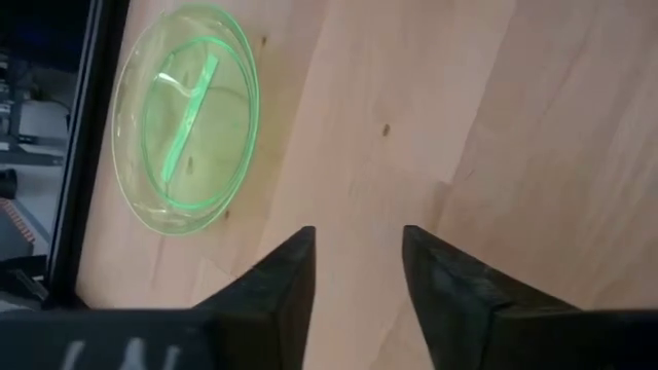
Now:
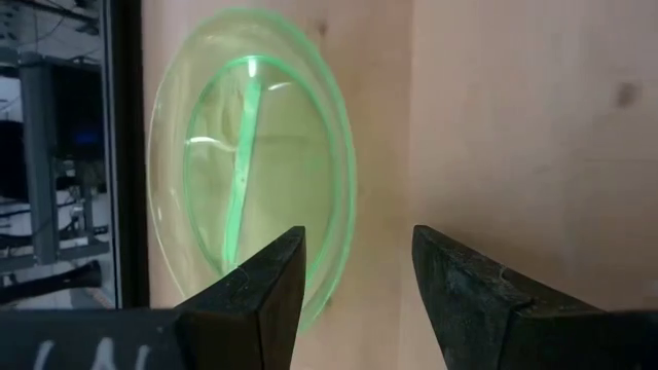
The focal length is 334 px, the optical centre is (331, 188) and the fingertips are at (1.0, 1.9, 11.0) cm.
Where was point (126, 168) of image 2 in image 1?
[95, 89]
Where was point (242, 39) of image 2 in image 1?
[209, 28]
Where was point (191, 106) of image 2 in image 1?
[163, 57]
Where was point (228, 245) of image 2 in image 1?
[168, 167]
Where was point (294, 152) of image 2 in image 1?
[229, 112]
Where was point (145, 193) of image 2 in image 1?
[107, 112]
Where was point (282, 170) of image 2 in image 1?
[218, 122]
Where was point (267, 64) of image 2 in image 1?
[223, 49]
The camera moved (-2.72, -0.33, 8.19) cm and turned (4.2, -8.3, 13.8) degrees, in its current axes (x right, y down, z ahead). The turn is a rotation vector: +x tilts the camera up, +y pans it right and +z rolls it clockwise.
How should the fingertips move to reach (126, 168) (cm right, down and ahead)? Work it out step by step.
In image 1: (95, 89)
Lens distortion: small, but there's too little parallax to triangulate reliably
Depth: about 23.7 cm
Right of the camera: about -14.7 cm
Down from the camera: about -1.5 cm
Offset = (right, down, depth) - fingertips = (-14.7, -1.5, 23.7) - (1.0, 1.9, 11.0) = (-15.7, -3.4, 12.7) cm
Would the fingertips close on that exact spot? no
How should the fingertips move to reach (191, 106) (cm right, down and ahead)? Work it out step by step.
In image 1: (163, 57)
Lens distortion: small
With the camera's turn undone = (163, 57) rotated by (-4.2, 8.3, -13.8) degrees = (201, 126)
Shift in y = 126 - 106 = 20 px
Pixels from centre = 126 - 188 = -62 px
Depth = (focal length * move down - pixels from centre * move ahead) / shift = (334 * (-0.33) - (-62) * 8.19) / 20 = (-110.22 - (-507.78)) / 20 = 397.56 / 20 = 19.9 cm
Right of the camera = (x - centre x) * depth / focal length = (191 - 331) * 19.9 / 334 = -8.3 cm
Down from the camera = (y - centre y) * depth / focal length = (106 - 188) * 19.9 / 334 = -4.9 cm
Offset = (right, down, depth) - fingertips = (-8.3, -4.9, 19.9) - (1.0, 1.9, 11.0) = (-9.3, -6.8, 8.9) cm
Would the fingertips close on that exact spot? no
